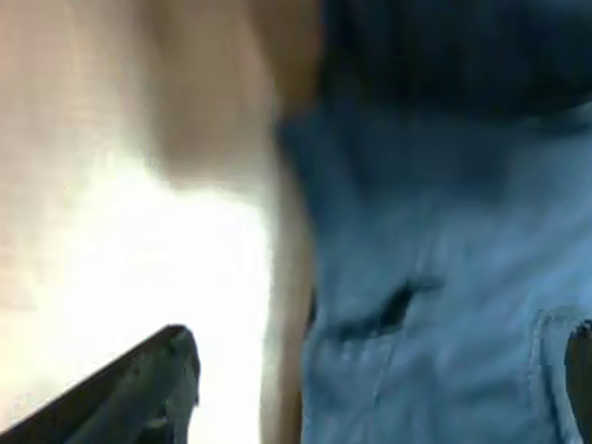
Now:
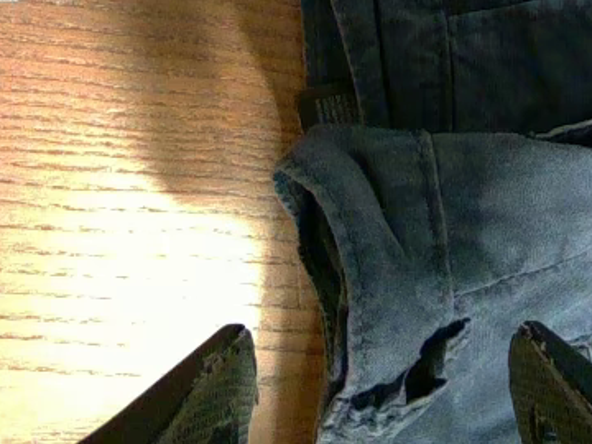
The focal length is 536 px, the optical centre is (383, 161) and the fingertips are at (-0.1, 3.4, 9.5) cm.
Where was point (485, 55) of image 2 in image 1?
[486, 32]
